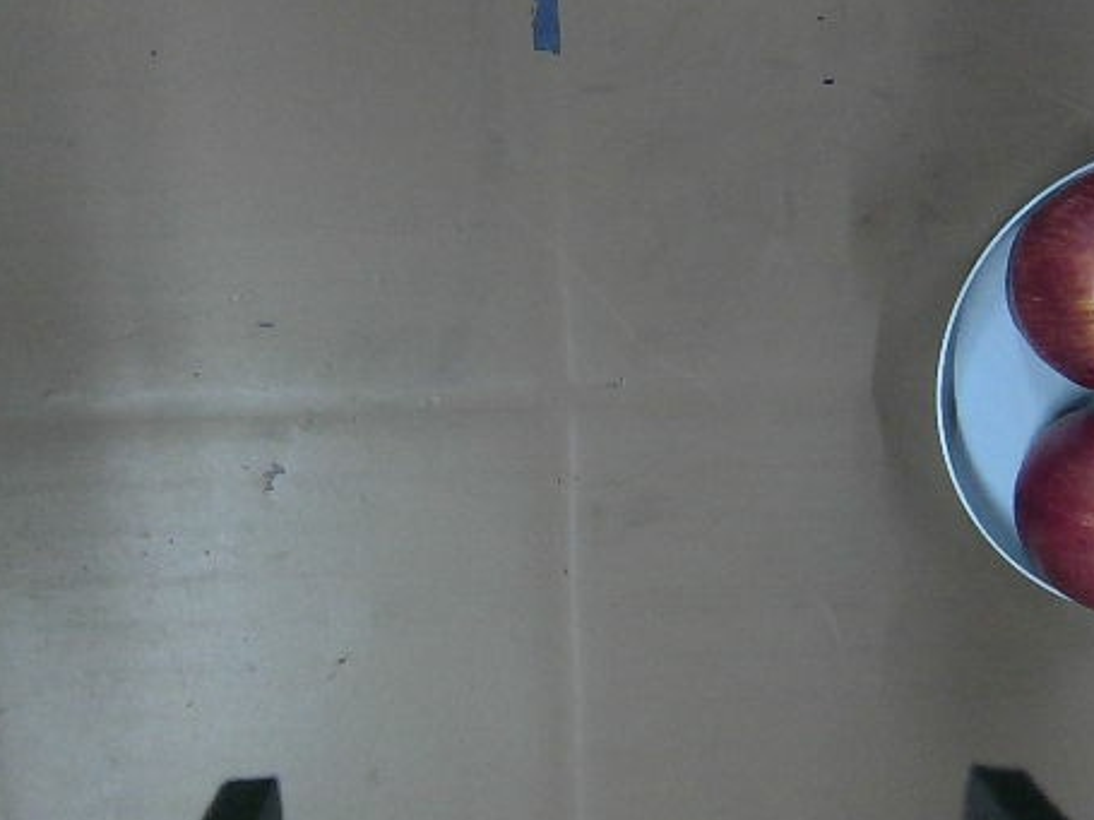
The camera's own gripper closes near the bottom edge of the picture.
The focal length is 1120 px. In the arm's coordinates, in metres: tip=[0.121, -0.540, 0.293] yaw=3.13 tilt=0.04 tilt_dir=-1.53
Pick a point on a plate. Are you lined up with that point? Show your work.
Plate: pixel (974, 424)
Going straight down, the gripper lands at: (572, 496)
Gap right in the picture ≈ 0.159 m
Gap up in the picture ≈ 0.027 m
Picture right, in the arm's axes = (cos(yaw), sin(yaw)) = (cos(3.13), sin(3.13)) = (-1.000, 0.012)
Picture up, in the arm's axes = (-sin(yaw), cos(yaw)) = (-0.012, -1.000)
Move = gap right × picture right + gap up × picture up = 0.159 × (-1.000, 0.012) + 0.027 × (-0.012, -1.000) = (-0.159, -0.025) m
Goal = tip + move = (0.121, -0.540) + (-0.159, -0.025) = (-0.038, -0.565) m
Length of the move = √((-0.159)² + (-0.025)²) = 0.161 m
Lined up (within 0.02 m)? 0.161 ≥ 0.02, so no
